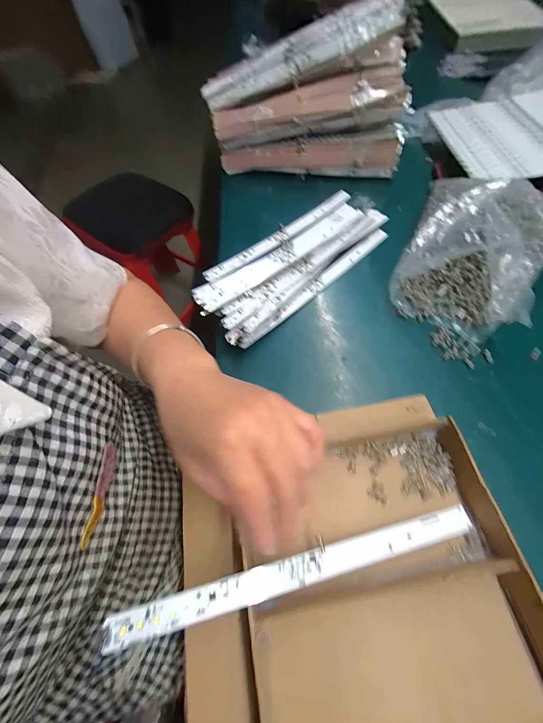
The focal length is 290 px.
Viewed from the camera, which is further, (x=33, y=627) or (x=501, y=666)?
(x=501, y=666)

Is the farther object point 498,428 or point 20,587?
point 498,428

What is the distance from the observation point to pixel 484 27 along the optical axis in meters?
1.009

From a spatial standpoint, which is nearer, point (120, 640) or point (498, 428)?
point (120, 640)

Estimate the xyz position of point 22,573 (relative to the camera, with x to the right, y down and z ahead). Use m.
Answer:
(-0.136, 0.116, 0.159)

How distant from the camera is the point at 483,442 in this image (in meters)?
0.289

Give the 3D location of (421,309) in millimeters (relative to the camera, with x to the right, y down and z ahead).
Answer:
(187, -65, 361)

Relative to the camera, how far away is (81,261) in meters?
0.262

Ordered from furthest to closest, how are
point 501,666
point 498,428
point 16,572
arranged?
point 498,428 > point 501,666 > point 16,572

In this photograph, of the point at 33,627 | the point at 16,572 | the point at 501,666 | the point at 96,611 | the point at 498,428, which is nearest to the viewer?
the point at 16,572

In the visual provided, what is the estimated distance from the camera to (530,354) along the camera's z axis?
33.2cm

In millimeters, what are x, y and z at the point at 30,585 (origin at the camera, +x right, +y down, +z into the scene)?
(-138, 129, 166)

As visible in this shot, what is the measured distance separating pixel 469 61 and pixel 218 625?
4.570 ft

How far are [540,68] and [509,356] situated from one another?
0.752 meters

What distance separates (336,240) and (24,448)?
39.3cm

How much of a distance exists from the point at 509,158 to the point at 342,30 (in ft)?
1.093

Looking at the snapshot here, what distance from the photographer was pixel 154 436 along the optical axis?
33.8cm

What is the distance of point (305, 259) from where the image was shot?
15.19 inches

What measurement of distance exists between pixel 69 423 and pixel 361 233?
16.29 inches

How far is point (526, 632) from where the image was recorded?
8.19 inches

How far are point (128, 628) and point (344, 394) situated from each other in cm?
25.2

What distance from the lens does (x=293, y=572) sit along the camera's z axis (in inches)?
8.43

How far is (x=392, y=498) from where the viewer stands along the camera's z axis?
10.30 inches
